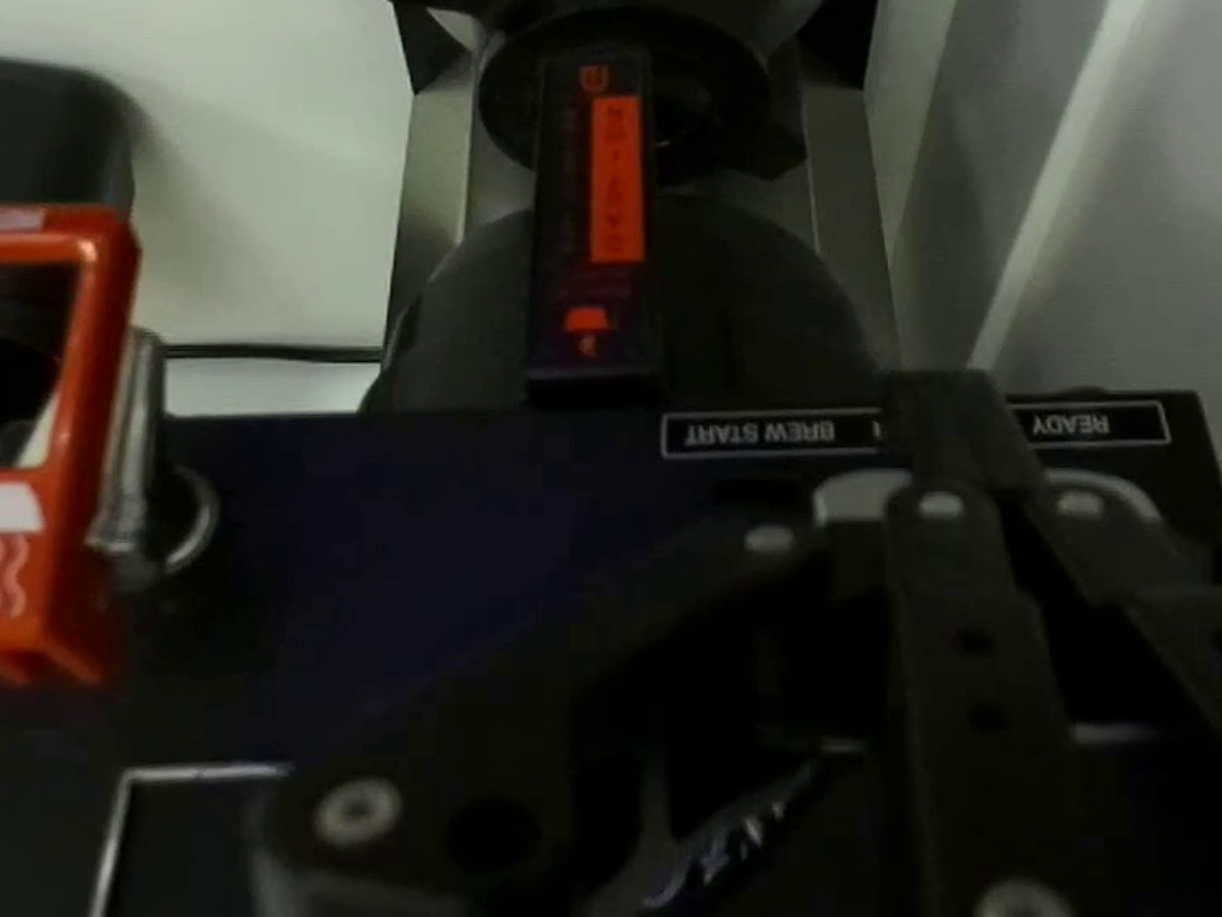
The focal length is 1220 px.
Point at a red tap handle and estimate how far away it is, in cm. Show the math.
Location: (15, 572)
Edges: (22, 207), (22, 682)
Size in the image = 682 − 207 = 475 px
Real size ≈ 6.5 cm
Distance = focal length × real size / size in the image = 1220 × 6.5 / 475 = 16.7 cm
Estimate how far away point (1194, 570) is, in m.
0.119
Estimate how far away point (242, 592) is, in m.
0.201
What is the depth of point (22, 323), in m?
0.541
